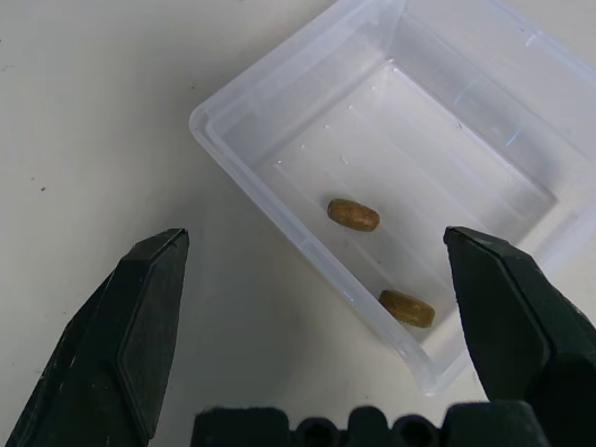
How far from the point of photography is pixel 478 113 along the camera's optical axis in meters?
0.18

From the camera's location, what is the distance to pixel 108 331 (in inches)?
3.29

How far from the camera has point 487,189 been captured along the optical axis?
16.9 centimetres

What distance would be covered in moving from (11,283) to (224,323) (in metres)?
0.08

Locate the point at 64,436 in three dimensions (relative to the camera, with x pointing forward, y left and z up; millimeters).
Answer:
(67, 36, -33)

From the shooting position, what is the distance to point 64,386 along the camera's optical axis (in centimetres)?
7.2

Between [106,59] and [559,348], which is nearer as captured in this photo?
[559,348]

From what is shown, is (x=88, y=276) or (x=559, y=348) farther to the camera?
(x=88, y=276)

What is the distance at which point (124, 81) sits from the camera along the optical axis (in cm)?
19.1

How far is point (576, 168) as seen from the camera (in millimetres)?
166

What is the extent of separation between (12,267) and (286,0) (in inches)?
6.35

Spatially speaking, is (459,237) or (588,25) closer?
(459,237)

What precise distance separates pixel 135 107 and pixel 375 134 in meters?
0.10

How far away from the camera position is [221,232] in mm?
167

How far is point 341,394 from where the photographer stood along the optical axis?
14.8 centimetres

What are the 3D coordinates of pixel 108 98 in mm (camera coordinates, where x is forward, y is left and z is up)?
(188, 81, 54)

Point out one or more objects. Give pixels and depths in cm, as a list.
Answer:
- box (414, 162): 17.4 cm
